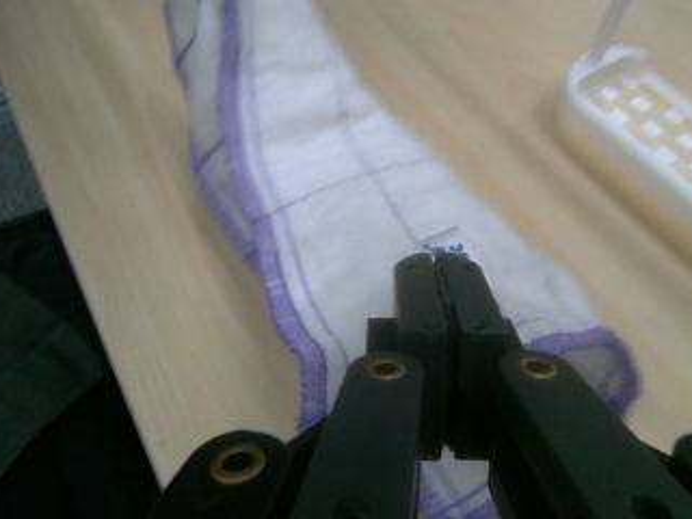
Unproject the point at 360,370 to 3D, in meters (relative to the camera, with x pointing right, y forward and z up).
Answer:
(0.002, 0.070, -0.017)

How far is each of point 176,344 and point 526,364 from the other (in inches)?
6.21

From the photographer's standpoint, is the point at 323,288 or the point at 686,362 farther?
the point at 686,362

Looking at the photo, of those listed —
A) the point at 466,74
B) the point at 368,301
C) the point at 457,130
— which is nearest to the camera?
the point at 368,301

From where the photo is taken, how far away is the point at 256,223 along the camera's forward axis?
0.484ft

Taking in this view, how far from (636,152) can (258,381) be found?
7.74 inches

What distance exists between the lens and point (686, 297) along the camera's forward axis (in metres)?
0.197

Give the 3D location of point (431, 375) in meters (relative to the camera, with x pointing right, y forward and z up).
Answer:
(0.014, 0.077, -0.019)

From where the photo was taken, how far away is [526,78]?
266 millimetres

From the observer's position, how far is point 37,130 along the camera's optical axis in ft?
0.817

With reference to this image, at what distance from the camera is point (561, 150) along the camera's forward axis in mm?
239

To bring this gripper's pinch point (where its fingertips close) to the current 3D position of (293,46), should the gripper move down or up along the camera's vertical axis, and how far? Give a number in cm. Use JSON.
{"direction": "up", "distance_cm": 8.6}

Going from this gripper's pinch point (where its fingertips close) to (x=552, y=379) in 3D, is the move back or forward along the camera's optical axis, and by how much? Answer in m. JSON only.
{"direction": "back", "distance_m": 0.045}

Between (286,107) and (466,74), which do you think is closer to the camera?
(286,107)

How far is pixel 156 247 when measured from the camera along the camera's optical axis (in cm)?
21.6

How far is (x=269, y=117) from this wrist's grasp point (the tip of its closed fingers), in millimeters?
92

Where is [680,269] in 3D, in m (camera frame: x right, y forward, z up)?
(0.155, 0.203, -0.005)

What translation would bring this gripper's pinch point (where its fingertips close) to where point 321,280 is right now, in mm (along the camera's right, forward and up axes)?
(-26, 20, 3)

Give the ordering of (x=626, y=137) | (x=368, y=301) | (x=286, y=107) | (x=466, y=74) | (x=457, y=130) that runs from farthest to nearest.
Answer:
(x=466, y=74)
(x=457, y=130)
(x=626, y=137)
(x=286, y=107)
(x=368, y=301)

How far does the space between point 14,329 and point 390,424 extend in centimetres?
30.3

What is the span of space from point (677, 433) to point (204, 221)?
217mm

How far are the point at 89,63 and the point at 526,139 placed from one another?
243mm

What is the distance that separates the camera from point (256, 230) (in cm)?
14.7

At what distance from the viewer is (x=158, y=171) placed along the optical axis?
9.28 inches

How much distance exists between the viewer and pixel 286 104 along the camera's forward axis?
16.8 cm

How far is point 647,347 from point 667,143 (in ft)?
0.359

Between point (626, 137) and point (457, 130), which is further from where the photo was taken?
point (457, 130)
